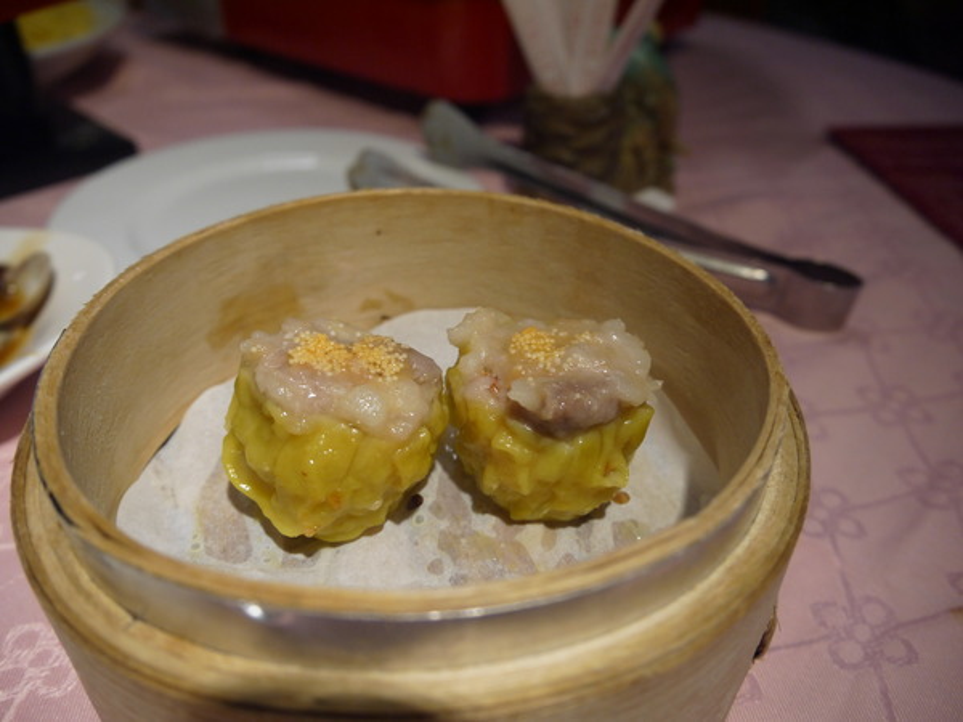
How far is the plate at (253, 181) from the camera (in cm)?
34.9
